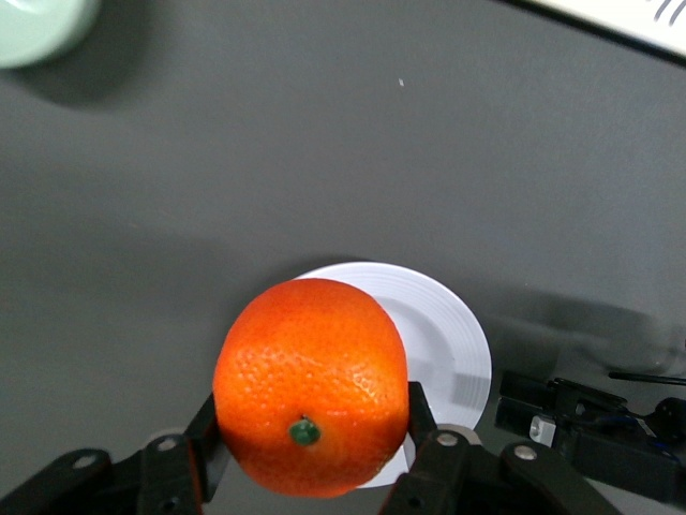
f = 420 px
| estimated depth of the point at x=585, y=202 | 344 mm. |
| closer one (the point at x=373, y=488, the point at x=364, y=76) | The point at x=364, y=76. |
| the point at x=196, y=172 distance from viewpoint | 325 mm. |
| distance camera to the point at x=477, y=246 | 352 mm. |
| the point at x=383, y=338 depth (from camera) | 132 mm. |
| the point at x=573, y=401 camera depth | 327 mm. |
